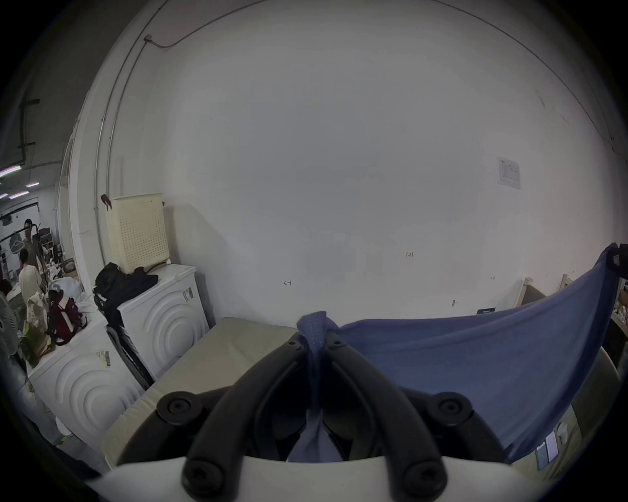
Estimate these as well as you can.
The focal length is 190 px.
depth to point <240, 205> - 0.97 meters
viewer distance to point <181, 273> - 0.91 meters
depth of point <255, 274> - 1.05 meters
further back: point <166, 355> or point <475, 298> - Point <475, 298>
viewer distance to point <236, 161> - 0.91 meters
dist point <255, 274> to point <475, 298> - 1.35 meters
